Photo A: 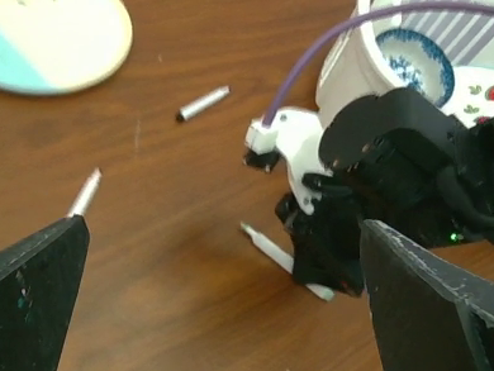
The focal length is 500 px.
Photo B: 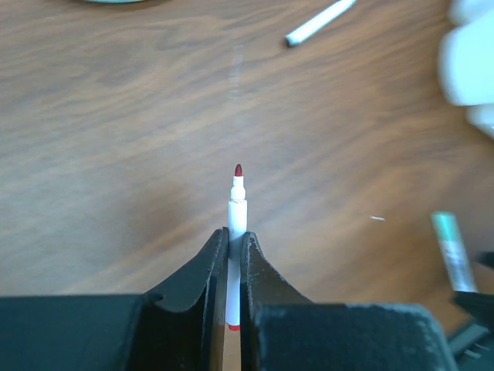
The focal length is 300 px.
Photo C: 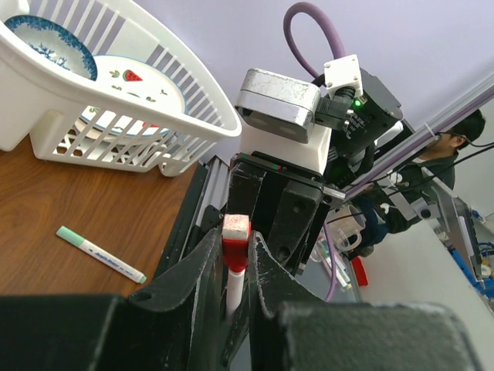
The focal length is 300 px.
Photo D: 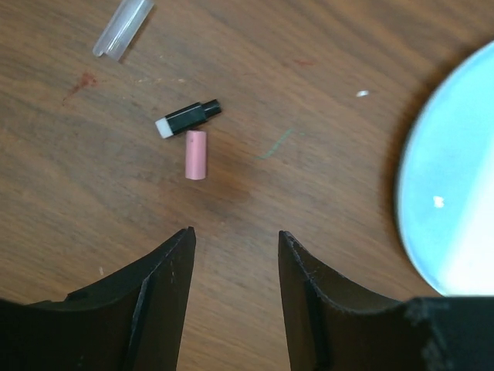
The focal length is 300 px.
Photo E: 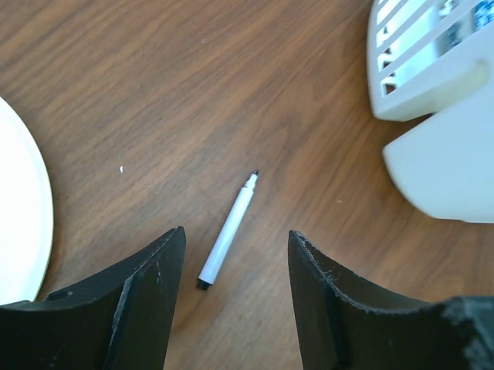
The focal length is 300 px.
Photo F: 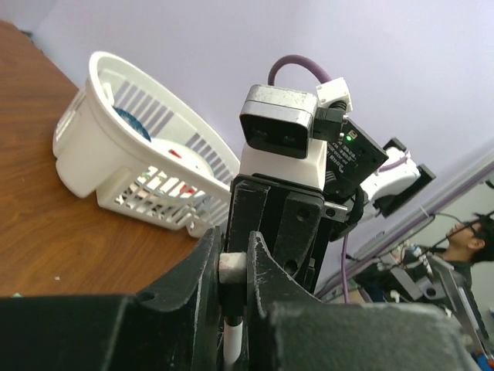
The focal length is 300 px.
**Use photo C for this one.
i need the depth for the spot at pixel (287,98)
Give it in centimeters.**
15

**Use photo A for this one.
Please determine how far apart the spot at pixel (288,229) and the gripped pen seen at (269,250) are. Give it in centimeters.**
12

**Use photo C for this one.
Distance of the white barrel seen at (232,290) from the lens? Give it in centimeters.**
17

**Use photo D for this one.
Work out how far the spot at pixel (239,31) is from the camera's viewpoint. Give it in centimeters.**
18

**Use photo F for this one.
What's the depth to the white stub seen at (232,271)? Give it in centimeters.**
12

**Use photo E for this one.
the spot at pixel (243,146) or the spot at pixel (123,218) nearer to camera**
spot at pixel (123,218)

